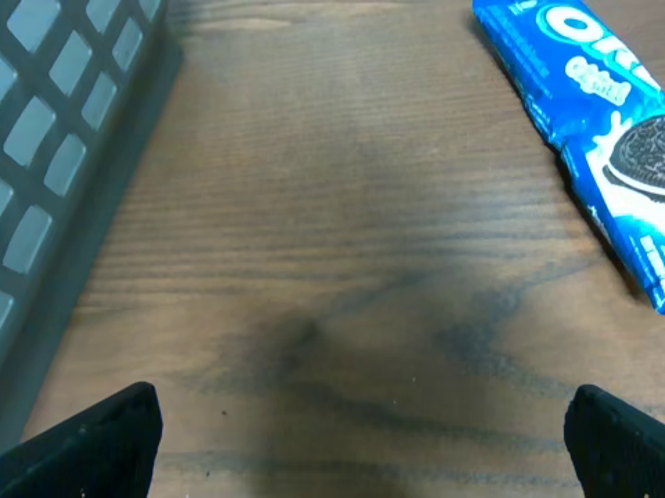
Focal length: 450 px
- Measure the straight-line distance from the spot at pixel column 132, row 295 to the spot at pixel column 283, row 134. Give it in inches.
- About 4.5 in, straight-line.
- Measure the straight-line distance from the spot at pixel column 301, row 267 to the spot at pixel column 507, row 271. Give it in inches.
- About 3.7 in, straight-line.
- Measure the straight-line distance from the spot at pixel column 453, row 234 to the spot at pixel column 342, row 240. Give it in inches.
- About 2.1 in, straight-line.
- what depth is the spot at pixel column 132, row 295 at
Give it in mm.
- About 225 mm.
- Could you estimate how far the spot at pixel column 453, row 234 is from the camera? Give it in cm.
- Roughly 20.9 cm.
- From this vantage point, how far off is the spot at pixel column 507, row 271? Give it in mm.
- About 197 mm.
